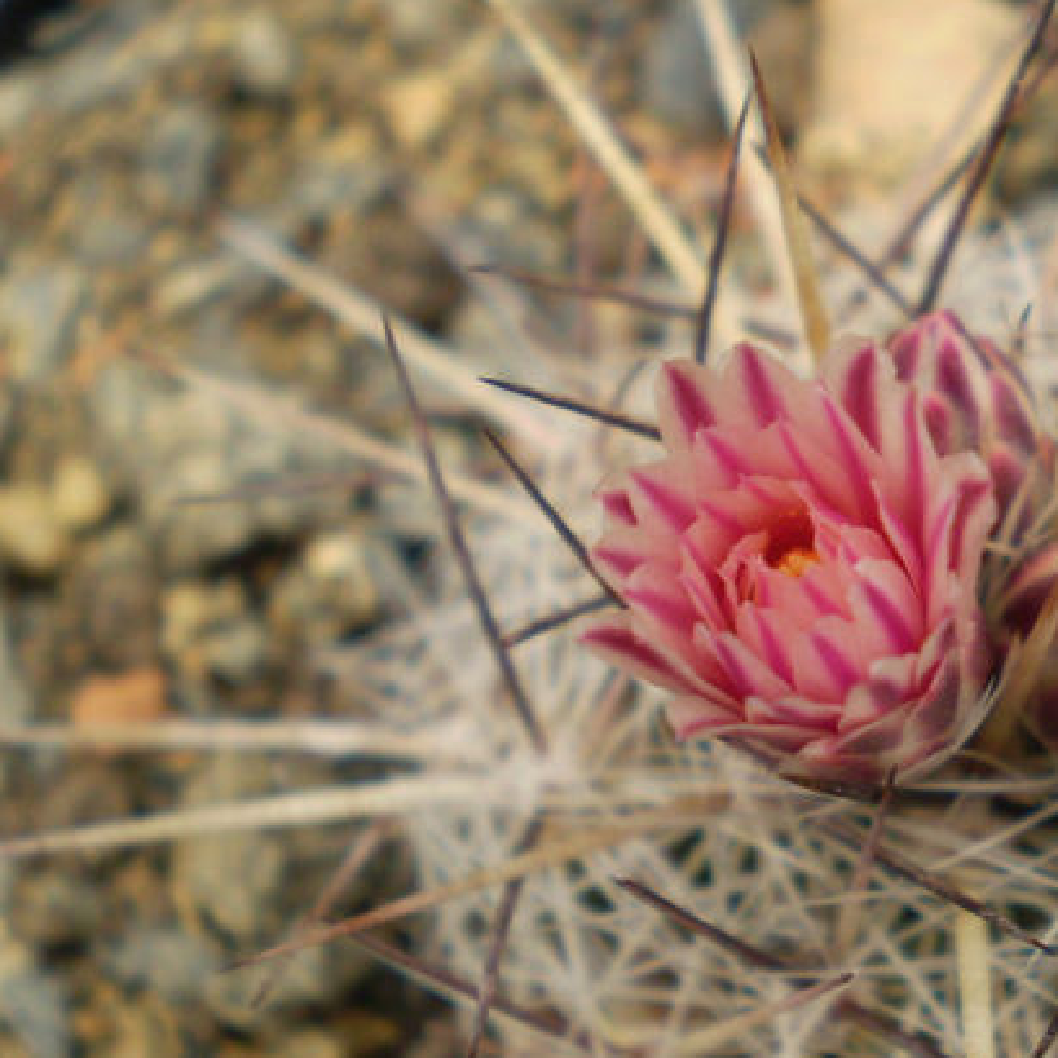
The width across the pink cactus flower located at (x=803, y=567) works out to 2.0 centimeters.
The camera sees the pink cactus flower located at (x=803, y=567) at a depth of 9.9 centimeters.
